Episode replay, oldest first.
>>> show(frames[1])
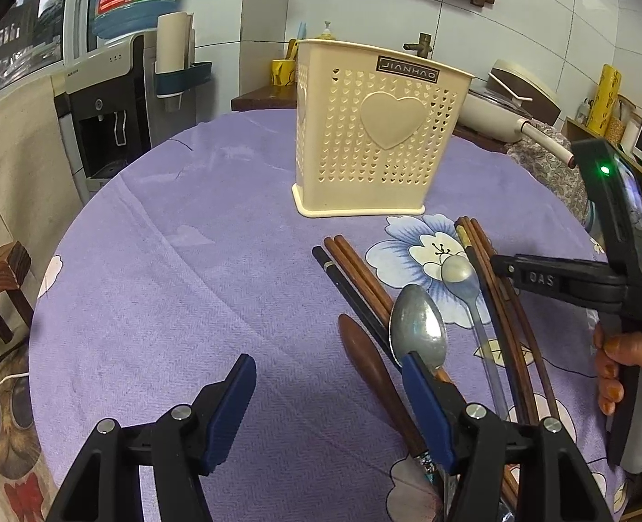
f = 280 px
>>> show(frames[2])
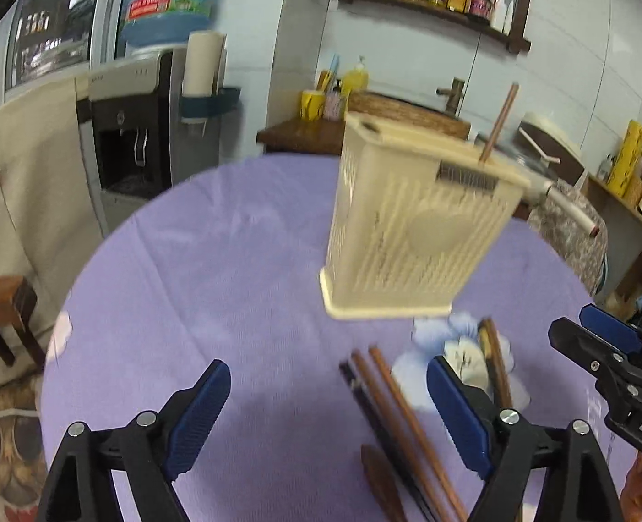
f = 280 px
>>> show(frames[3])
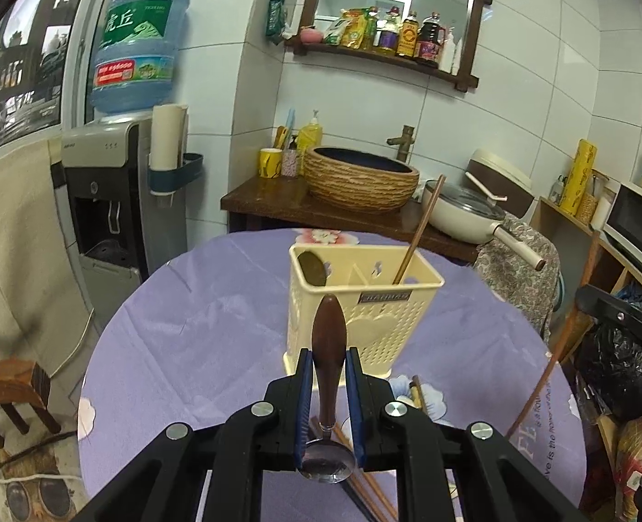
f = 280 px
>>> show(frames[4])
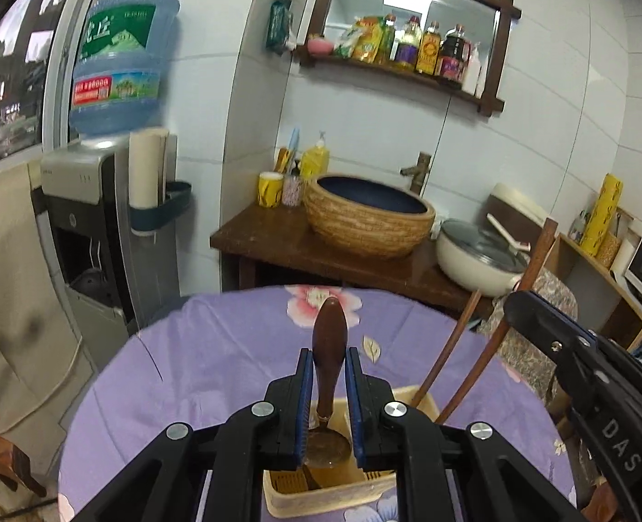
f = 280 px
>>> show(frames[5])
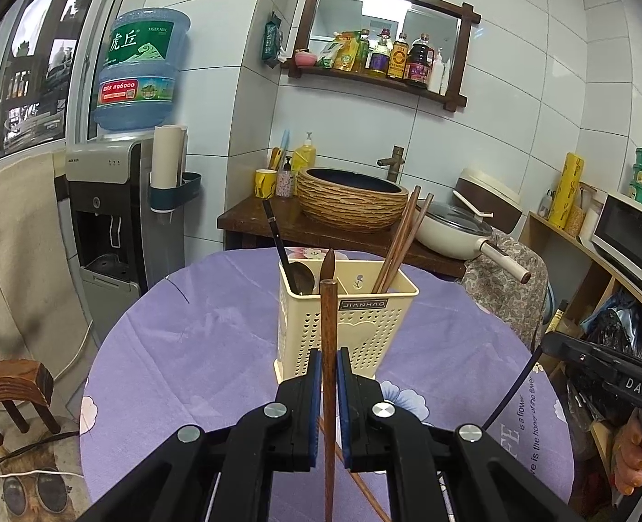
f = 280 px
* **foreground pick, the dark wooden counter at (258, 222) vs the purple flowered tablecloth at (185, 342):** purple flowered tablecloth
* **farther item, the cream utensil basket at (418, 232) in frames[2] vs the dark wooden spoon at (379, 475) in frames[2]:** cream utensil basket
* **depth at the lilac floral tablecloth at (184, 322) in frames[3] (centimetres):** 34.9
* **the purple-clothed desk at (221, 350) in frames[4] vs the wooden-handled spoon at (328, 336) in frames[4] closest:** wooden-handled spoon
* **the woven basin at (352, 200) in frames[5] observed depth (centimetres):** 79.0
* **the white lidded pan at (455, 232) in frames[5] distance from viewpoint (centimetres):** 74.6
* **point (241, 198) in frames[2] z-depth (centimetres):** 36.2
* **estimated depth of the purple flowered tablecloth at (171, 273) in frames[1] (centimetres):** 18.9
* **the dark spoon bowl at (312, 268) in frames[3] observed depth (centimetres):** 27.2
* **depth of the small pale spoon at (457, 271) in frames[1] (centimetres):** 20.2
